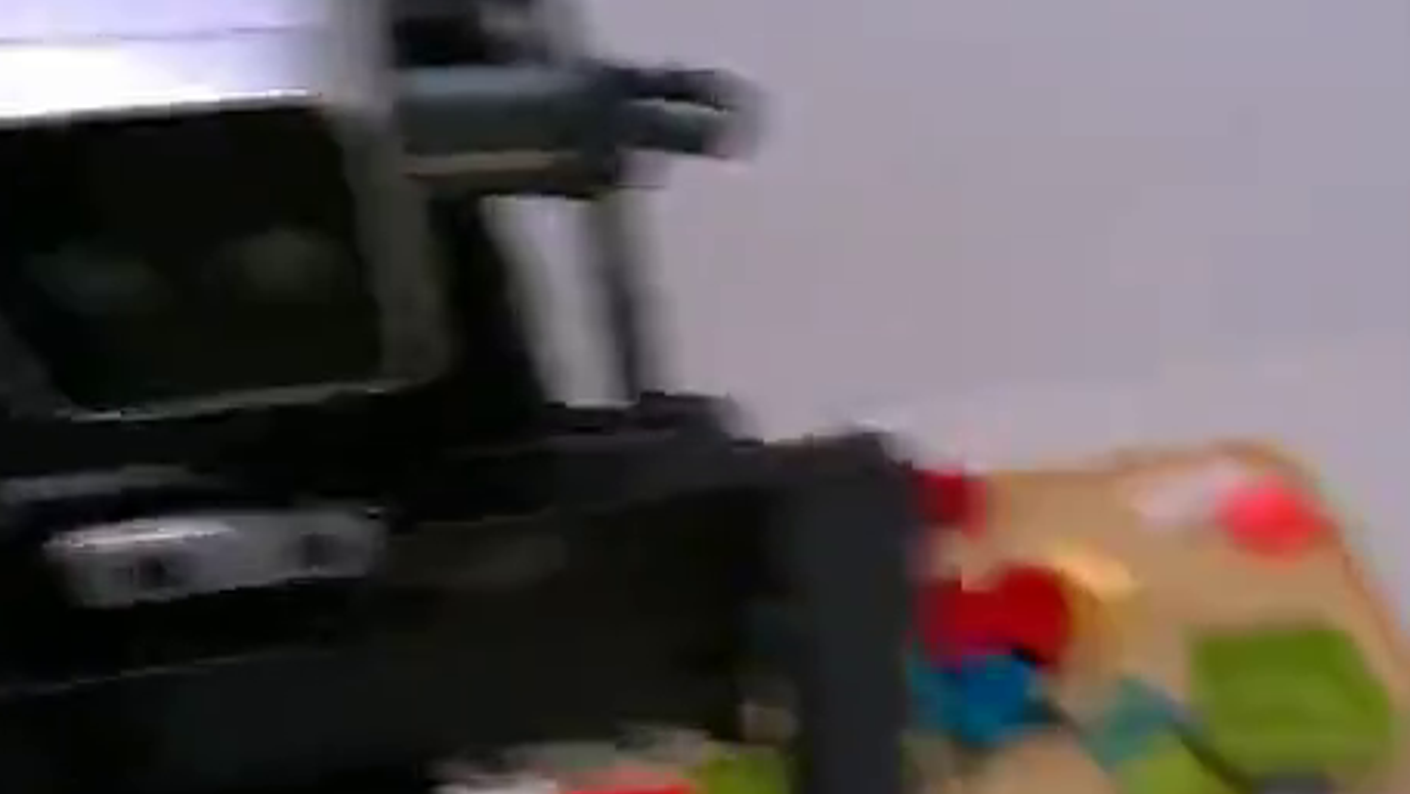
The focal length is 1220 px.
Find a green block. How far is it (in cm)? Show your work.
Location: (1290, 696)
Edge pixels: (1195, 701), (1389, 701)
Size in pixels = 1389 - 1195 = 194 px
Actual size: about 6.9 cm
Distance from the camera = focal length * actual size / size in pixels = 1220 * 6.9 / 194 = 43.4 cm
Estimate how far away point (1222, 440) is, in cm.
67.9
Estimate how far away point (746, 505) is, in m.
0.15
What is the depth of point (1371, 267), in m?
0.74
